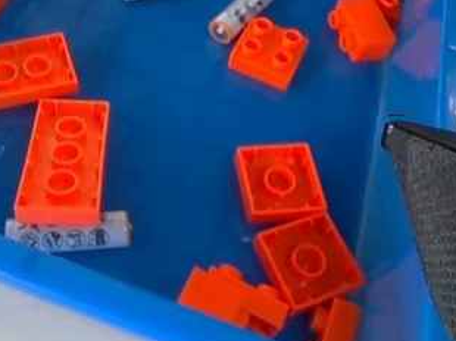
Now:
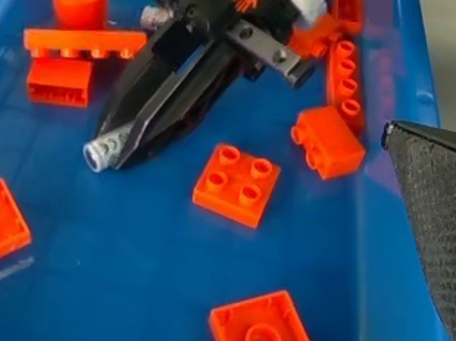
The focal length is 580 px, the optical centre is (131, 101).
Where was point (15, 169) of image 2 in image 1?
[73, 25]
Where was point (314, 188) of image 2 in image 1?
[342, 65]
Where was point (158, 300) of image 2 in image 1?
[188, 139]
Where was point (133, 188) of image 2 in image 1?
[176, 48]
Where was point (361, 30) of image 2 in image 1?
out of view
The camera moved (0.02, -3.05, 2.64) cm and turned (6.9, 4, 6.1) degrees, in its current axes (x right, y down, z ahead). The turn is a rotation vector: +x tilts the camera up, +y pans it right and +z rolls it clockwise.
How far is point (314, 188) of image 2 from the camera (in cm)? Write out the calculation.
Same point in image 1: (342, 65)
Lens distortion: small
Corrected for the turn = (342, 65) rotated by (-6.9, -4, -6.1) degrees = (296, 115)
Shift in y = 115 - 188 = -73 px
Pixels from centre = 115 - 101 = 14 px
Depth = (focal length * move down - pixels from centre * move ahead) / shift = (580 * (-3.05) - 14 * 2.64) / (-73) = (-1769 - 36.96) / (-73) = -1805.96 / (-73) = 24.7 cm
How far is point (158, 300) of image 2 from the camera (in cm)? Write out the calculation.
Same point in image 1: (188, 139)
Lens distortion: small
Corrected for the turn = (188, 139) rotated by (-6.9, -4, -6.1) degrees = (155, 205)
Shift in y = 205 - 300 = -95 px
Pixels from centre = 205 - 101 = 104 px
Depth = (focal length * move down - pixels from centre * move ahead) / shift = (580 * (-3.05) - 104 * 2.64) / (-95) = (-1769 - 274.56) / (-95) = -2043.56 / (-95) = 21.5 cm
